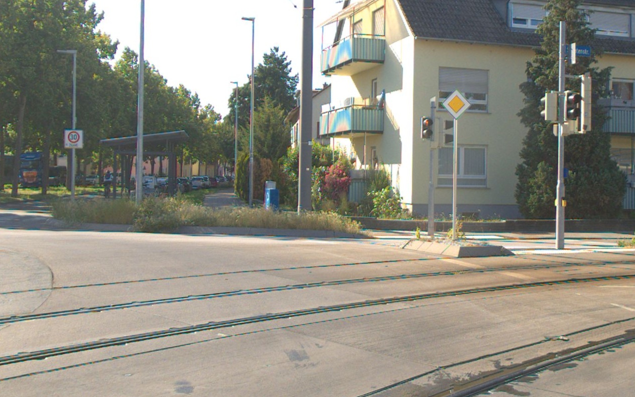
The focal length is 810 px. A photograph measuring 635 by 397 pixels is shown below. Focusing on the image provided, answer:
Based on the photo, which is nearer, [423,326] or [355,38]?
[423,326]

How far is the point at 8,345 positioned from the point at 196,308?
2.29 m

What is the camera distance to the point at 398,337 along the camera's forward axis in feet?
24.4

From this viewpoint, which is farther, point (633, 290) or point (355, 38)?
point (355, 38)

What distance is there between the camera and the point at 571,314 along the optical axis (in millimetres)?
8715

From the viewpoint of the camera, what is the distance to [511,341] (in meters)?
7.30

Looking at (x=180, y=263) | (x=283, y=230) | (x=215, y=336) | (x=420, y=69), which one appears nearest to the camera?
(x=215, y=336)

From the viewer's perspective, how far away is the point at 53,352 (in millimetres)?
6700

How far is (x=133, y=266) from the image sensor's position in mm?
11883

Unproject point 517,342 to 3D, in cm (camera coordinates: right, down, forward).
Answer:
(181, 124, 725)

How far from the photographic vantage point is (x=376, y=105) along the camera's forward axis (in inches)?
1289

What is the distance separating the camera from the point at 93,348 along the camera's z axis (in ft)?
22.5

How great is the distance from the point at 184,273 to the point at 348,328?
4047 millimetres

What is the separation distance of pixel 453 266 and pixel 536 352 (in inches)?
237

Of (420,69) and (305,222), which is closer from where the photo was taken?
(305,222)

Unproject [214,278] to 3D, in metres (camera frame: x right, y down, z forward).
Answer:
(-1.38, 1.02, 10.96)

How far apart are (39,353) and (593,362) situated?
448 cm

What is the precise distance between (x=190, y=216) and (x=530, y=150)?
40.2ft

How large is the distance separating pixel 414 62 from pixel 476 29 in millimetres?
2795

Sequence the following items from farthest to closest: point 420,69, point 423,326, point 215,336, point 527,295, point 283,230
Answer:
1. point 420,69
2. point 283,230
3. point 527,295
4. point 423,326
5. point 215,336

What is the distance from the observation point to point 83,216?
2407cm

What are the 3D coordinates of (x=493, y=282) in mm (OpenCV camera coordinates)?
(2437, 1108, 11136)

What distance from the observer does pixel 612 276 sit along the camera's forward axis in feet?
40.1
